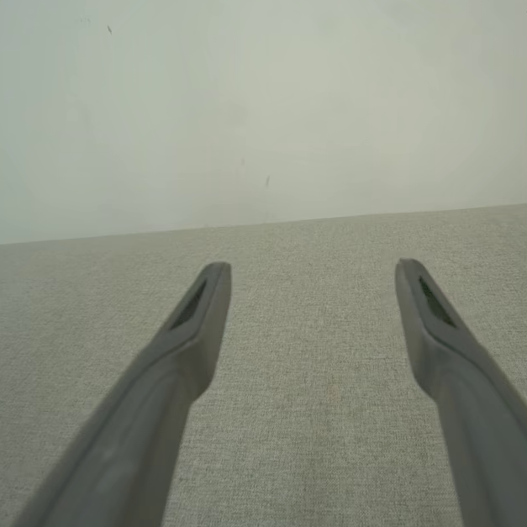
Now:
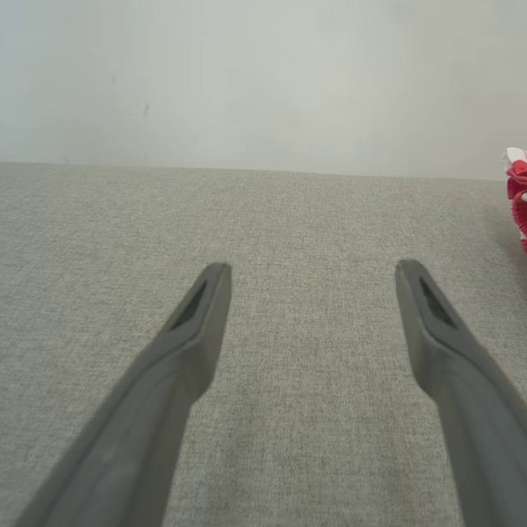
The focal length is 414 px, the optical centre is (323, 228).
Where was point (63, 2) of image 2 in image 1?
[208, 109]
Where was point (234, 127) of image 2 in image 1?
[337, 184]
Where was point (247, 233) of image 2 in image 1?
[383, 257]
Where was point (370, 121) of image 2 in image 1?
[447, 166]
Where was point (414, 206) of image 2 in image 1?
[500, 227]
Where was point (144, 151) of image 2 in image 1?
[268, 211]
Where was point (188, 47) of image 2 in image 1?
[300, 129]
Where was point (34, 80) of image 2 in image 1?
[187, 167]
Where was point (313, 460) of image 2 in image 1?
hidden
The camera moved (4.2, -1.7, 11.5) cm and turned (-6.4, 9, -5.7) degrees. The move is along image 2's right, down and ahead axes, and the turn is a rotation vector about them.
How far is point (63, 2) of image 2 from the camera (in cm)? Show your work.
In image 1: (208, 109)
Lens distortion: too large to triangulate
Estimated depth ≈ 43.5 cm
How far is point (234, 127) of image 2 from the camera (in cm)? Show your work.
In image 1: (337, 184)
Lens distortion: small
Corrected for the turn = (337, 184) rotated by (6.4, -9, 5.7) degrees = (278, 134)
Shift in x = 278 − 234 = 44 px
Pixels from centre = 278 − 323 = -45 px
Depth = (focal length × move right − pixels from centre × move ahead) ÷ shift = (414 × 4.2 − (-45) × 11.5) ÷ 44 = (1738.8 − (-517.5)) ÷ 44 = 2256.3 ÷ 44 = 51.3 cm
